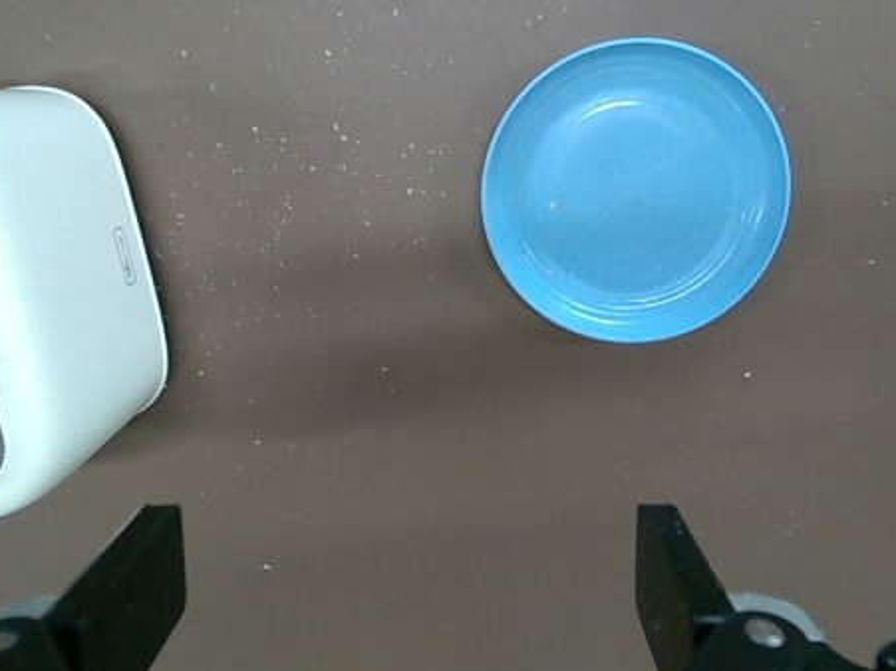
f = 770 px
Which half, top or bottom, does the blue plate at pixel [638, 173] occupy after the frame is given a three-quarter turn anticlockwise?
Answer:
bottom
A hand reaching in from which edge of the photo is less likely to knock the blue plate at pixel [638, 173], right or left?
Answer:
left
